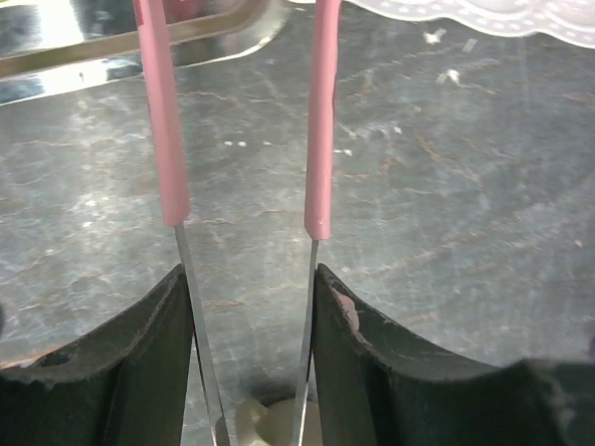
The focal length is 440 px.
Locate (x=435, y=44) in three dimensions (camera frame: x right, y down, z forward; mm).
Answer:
(74, -97, 242)

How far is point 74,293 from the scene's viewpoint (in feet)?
0.79

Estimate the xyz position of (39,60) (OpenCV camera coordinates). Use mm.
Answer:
(-121, -76, 191)

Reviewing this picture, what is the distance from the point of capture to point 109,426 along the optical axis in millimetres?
59

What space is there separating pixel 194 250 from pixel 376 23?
0.518 ft

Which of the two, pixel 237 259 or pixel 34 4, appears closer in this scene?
pixel 34 4

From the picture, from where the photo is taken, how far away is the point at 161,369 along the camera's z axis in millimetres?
91

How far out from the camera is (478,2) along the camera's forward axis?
0.22 metres

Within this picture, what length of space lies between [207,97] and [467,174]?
0.16 metres

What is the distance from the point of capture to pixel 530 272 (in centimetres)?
31.7

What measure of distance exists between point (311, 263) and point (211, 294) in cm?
6.3

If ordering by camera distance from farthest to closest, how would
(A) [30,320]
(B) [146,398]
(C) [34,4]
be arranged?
1. (A) [30,320]
2. (C) [34,4]
3. (B) [146,398]

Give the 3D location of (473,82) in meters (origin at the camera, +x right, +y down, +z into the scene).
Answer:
(0.099, -0.080, 0.256)

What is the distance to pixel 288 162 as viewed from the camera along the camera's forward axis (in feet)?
0.80

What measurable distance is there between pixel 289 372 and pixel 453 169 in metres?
0.17

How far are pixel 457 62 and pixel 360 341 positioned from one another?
21.3 centimetres

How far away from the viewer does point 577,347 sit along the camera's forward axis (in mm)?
356

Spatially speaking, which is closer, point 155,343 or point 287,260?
point 155,343

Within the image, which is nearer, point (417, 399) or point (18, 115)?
point (417, 399)

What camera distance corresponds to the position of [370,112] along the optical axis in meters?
0.25

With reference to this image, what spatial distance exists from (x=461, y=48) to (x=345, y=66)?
6.8 centimetres

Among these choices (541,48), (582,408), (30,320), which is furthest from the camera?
(541,48)

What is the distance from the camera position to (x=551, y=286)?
327mm
